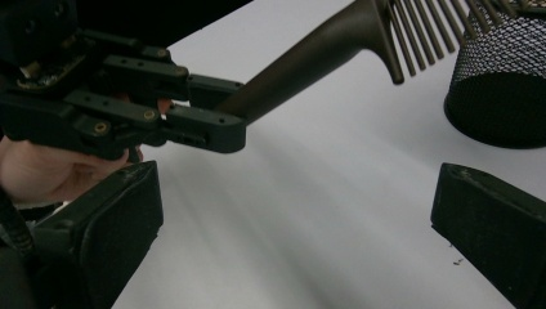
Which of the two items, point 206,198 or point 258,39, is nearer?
point 206,198

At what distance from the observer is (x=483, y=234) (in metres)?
0.068

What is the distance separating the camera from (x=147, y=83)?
0.535 ft

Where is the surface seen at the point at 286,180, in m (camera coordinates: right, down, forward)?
(0.011, 0.022, 0.229)

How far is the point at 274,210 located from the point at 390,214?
0.270 ft

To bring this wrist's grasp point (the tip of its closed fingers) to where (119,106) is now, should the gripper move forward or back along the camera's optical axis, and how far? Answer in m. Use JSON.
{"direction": "forward", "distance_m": 0.023}

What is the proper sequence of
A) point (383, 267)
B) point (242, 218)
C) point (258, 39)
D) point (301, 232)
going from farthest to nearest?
1. point (258, 39)
2. point (242, 218)
3. point (301, 232)
4. point (383, 267)

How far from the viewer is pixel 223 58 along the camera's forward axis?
1.282 ft

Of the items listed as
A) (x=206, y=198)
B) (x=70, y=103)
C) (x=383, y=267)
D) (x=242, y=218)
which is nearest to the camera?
(x=70, y=103)

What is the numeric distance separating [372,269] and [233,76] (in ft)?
0.896

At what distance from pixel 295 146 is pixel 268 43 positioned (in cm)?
20.2

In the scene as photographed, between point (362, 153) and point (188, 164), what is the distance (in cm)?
16.1

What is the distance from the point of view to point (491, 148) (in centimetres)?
20.1

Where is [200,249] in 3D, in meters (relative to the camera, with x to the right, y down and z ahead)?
(-0.054, 0.071, 0.209)

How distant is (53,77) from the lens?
138mm

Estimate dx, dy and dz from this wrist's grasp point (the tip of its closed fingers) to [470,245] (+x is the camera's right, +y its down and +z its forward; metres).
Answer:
(0.043, 0.017, -0.040)

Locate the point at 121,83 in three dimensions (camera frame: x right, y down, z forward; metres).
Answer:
(-0.090, -0.042, 0.166)

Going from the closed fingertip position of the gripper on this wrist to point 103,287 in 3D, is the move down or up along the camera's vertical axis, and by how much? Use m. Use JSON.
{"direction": "down", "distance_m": 0.022}

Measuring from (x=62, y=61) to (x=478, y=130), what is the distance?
0.271m

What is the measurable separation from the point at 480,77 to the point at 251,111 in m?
0.160

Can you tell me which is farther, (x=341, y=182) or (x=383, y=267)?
(x=341, y=182)

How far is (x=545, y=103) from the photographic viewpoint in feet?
0.558

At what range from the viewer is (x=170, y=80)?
0.522 feet

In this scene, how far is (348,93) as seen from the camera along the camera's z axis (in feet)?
0.914

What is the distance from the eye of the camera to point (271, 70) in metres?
0.125

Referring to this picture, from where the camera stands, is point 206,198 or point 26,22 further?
point 206,198

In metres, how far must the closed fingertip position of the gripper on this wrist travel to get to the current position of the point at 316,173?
0.118
